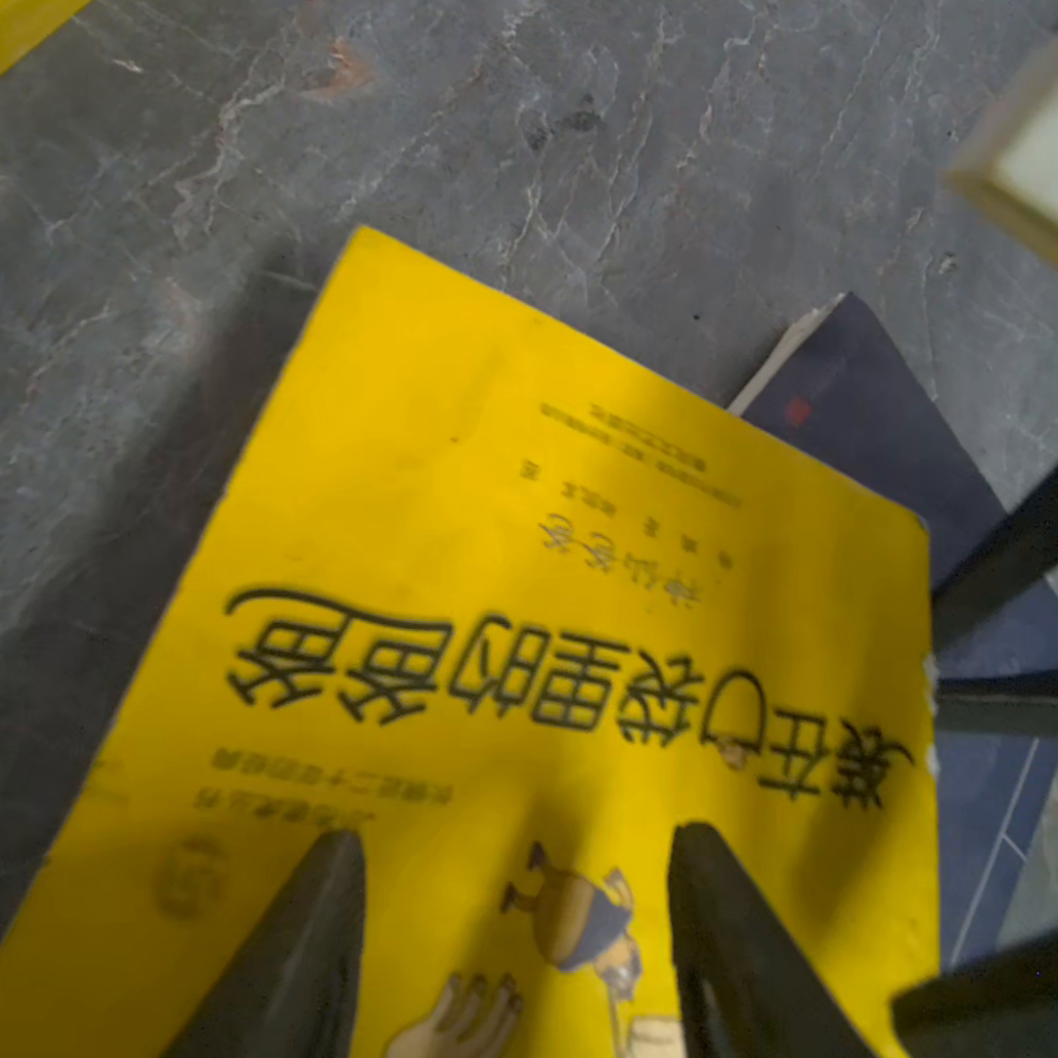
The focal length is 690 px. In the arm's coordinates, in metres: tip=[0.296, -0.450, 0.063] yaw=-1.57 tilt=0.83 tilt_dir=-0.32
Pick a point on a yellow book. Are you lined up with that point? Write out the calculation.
Yellow book: at (523, 469)
Going straight down, the gripper lands at: (478, 865)
Error right in the picture: about 0.009 m
Error up in the picture: about 0.060 m
Picture right, in the arm's axes = (cos(yaw), sin(yaw)) = (cos(-1.57), sin(-1.57)) = (0.001, -1.000)
Picture up, in the arm's axes = (-sin(yaw), cos(yaw)) = (1.000, 0.001)
Move = error right * picture right + error up * picture up = 0.009 * (0.001, -1.000) + 0.060 * (1.000, 0.001) = (0.060, -0.009) m
New position = tip + move = (0.296, -0.450) + (0.060, -0.009) = (0.356, -0.459) m
Length of the move = sqrt(0.060^2 + (-0.009)^2) = 0.061 m
Lined up (within 0.02 m)? 0.061 >= 0.02, so no
